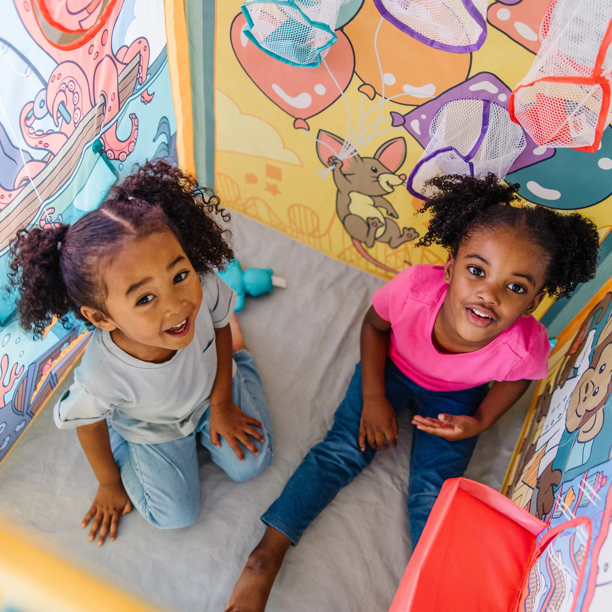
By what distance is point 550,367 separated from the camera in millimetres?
1078

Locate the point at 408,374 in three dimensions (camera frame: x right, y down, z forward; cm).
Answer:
(21, 14, 102)

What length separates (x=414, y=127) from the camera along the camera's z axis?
0.94m

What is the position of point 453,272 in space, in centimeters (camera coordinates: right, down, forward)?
(24, -5, 82)

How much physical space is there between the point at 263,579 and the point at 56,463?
1.44ft

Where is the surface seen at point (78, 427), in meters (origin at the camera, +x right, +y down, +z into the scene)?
(-0.36, 0.19, 0.80)

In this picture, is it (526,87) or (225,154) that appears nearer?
(526,87)

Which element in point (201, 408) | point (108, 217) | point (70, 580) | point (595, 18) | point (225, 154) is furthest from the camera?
point (225, 154)

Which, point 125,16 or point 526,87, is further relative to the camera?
point 125,16

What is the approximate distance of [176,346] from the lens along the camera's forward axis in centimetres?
73

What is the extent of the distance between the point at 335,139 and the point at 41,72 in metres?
0.55

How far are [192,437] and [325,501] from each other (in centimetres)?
27

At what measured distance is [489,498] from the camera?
2.38 ft

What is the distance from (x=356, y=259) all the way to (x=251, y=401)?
1.53 feet

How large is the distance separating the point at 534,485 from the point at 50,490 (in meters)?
0.84

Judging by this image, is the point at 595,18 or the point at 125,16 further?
the point at 125,16

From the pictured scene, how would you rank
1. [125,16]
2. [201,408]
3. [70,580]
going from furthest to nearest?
1. [201,408]
2. [125,16]
3. [70,580]

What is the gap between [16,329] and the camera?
2.75 feet

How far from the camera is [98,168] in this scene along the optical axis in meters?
0.83

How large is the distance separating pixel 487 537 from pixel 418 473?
0.83 ft

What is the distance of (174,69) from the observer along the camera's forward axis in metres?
1.00

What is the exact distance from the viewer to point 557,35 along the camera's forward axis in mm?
593

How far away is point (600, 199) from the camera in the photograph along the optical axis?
2.81 feet
